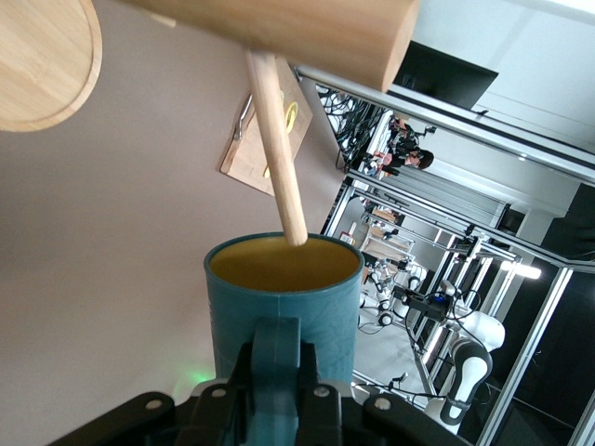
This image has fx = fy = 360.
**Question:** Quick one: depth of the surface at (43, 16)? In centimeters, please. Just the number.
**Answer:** 27.4

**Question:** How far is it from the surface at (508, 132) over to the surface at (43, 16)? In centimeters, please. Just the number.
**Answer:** 69.2

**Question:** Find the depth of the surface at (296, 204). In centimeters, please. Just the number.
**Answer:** 15.2

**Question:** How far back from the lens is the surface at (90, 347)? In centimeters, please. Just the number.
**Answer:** 50.8

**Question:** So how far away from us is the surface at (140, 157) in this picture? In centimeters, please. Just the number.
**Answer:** 44.2

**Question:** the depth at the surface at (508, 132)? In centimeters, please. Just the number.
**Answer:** 65.5

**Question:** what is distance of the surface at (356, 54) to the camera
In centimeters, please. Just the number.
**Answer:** 9.0

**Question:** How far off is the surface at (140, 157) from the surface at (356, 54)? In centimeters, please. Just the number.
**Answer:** 41.3

